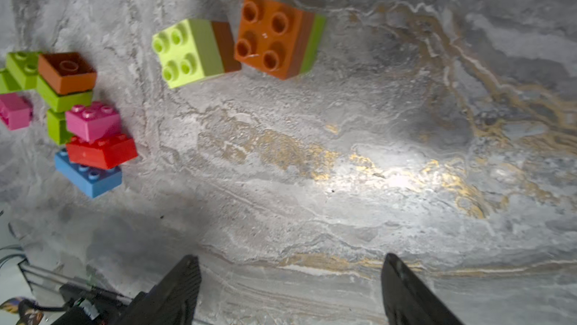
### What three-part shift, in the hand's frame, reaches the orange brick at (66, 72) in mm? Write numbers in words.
Two hundred twelve millimetres to the left, thirty millimetres up, one hundred sixty-three millimetres forward

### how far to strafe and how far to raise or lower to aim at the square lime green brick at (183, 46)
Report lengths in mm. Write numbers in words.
Sixty-four millimetres to the left, sixty-four millimetres up

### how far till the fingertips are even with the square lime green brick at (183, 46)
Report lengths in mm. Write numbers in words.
Eighty-four millimetres

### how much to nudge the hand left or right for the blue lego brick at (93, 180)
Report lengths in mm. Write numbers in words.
Two hundred six millimetres to the left

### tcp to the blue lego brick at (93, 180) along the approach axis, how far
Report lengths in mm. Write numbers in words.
One hundred forty-one millimetres

